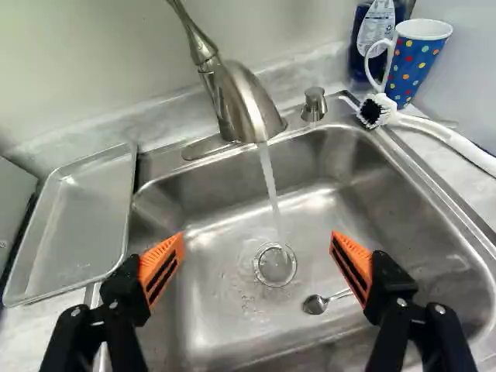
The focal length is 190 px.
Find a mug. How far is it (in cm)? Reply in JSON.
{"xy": [419, 40], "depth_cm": 28.9}
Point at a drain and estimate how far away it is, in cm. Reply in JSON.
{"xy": [274, 269], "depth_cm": 47.7}
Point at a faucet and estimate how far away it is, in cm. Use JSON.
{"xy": [249, 118], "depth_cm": 17.8}
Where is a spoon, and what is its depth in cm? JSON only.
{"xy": [315, 304], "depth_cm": 42.2}
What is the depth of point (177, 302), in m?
0.429
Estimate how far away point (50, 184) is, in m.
0.436
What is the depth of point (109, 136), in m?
0.435
